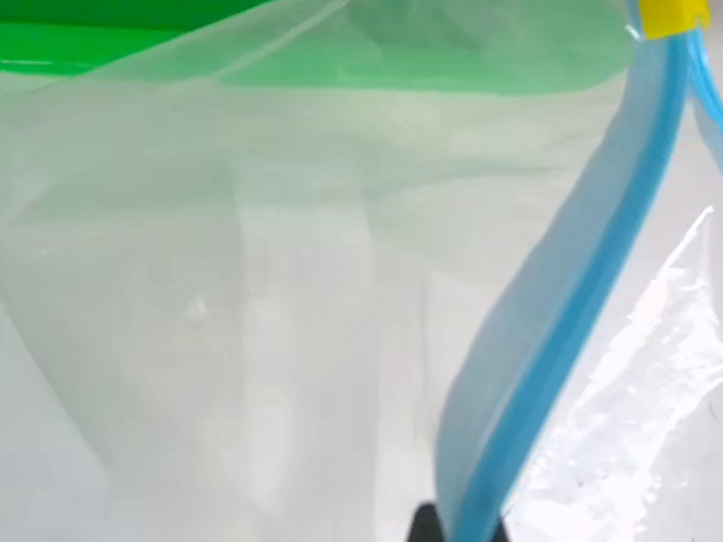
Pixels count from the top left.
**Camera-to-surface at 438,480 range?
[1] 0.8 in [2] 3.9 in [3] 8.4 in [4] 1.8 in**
2

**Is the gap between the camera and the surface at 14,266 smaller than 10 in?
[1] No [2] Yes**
1

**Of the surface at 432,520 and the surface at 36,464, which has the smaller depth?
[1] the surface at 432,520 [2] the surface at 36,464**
1

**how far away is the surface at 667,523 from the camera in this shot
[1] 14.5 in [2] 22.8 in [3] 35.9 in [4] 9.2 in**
1

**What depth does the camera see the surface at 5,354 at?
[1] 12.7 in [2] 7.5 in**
1

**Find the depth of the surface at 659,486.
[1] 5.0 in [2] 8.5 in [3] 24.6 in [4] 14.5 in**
4

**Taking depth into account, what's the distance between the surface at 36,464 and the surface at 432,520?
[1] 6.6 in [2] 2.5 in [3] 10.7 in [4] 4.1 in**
3

